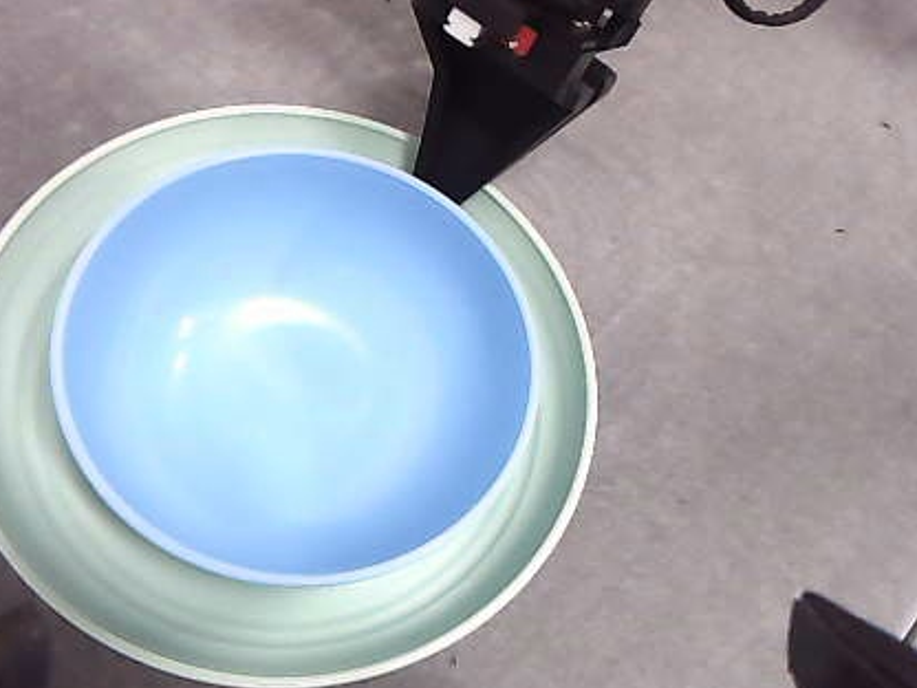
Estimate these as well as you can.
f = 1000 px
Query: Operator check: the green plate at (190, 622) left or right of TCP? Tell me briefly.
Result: Going by the photo, left.
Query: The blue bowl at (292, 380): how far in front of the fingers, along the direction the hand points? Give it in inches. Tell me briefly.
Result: 7.9 inches in the pointing direction.
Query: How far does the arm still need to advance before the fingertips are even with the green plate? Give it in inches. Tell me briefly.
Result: 4.9 inches along the approach axis.
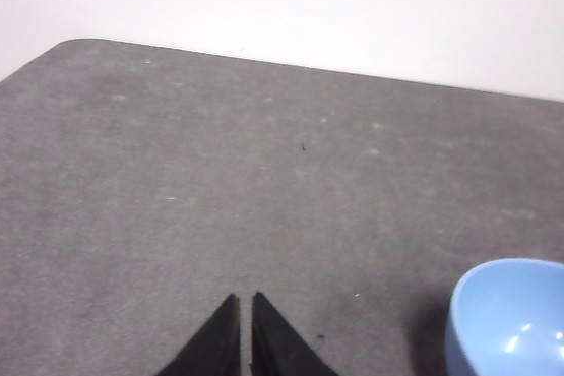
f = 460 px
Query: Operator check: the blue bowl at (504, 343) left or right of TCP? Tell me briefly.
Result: Going by the photo, right.
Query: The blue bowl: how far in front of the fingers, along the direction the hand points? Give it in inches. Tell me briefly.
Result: 4.6 inches in the pointing direction.
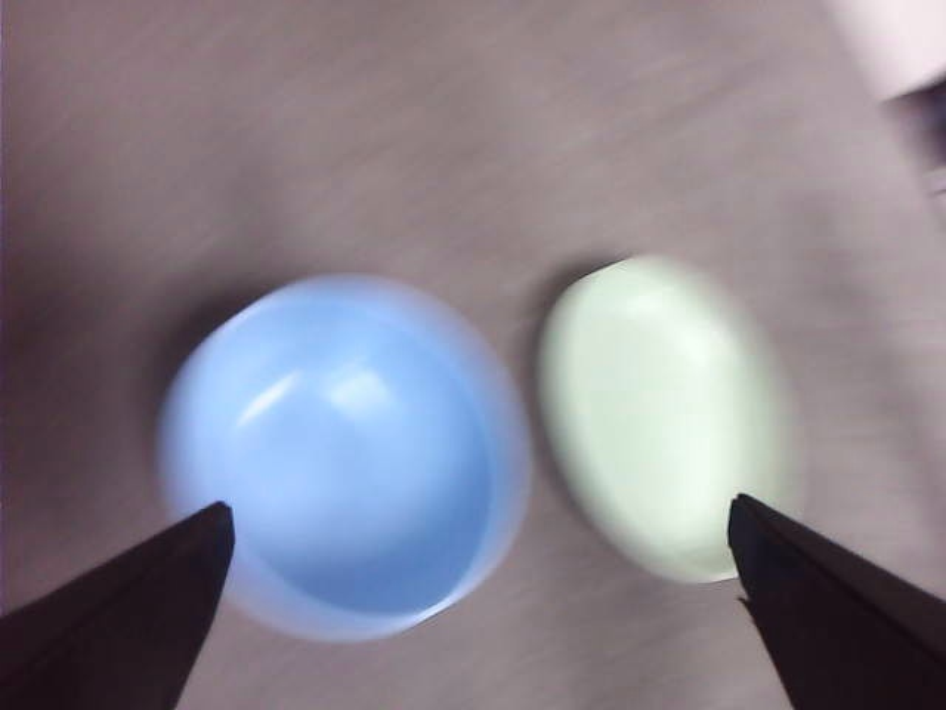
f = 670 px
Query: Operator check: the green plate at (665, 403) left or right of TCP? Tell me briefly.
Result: Going by the photo, right.
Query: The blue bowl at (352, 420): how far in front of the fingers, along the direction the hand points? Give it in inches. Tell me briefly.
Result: 7.1 inches in the pointing direction.
